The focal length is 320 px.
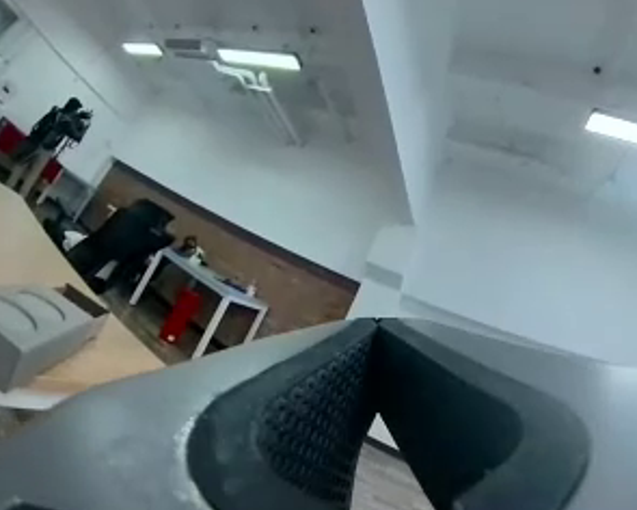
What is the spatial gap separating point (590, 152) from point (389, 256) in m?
2.147

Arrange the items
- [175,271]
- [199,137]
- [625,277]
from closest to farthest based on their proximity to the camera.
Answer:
[625,277] → [175,271] → [199,137]

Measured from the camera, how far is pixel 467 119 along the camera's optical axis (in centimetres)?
279.2

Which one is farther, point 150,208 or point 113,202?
point 113,202

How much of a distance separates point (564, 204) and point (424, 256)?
1.544 metres

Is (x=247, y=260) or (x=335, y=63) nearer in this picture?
(x=335, y=63)

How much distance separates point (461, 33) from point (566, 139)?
1386 mm

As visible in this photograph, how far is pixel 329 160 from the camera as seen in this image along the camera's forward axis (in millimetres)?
3972

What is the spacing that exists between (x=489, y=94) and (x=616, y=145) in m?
1.261

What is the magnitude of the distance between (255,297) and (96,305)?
10.433 feet

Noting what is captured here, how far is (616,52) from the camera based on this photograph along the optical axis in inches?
56.73

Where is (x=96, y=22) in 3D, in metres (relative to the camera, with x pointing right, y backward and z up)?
(-3.889, -4.090, 3.499)

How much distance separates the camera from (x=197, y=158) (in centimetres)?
473.9

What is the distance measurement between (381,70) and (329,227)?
2.471 m

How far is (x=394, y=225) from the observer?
317.9cm

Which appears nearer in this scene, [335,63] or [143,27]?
[335,63]

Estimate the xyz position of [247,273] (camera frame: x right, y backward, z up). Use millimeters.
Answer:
(-823, -3905, -224)

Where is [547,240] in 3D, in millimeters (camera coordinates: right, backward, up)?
(2163, -2706, 30)

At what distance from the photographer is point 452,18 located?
188.8 centimetres

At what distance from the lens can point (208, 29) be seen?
355.6 centimetres

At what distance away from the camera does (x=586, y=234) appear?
101.10 inches

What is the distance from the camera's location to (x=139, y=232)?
1921 mm

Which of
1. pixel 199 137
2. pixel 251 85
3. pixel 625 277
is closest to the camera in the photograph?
pixel 625 277
